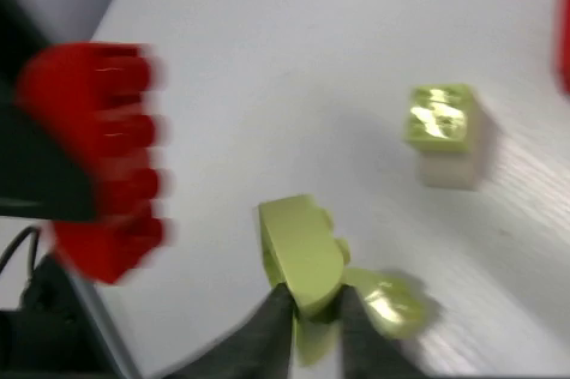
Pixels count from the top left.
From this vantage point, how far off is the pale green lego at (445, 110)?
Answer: Roughly 24 centimeters.
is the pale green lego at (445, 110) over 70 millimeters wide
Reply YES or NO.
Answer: NO.
